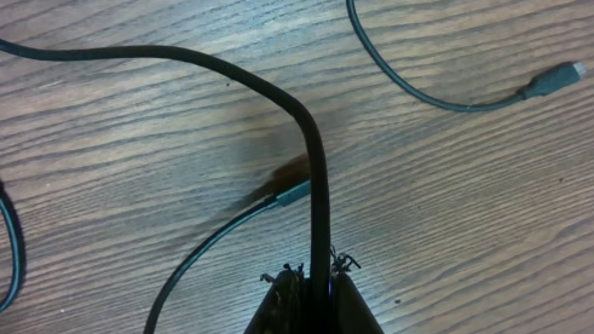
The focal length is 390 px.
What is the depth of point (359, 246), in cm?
23.1
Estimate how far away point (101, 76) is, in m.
0.198
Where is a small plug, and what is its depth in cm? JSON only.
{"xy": [566, 73], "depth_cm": 22.0}
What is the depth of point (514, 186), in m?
0.236
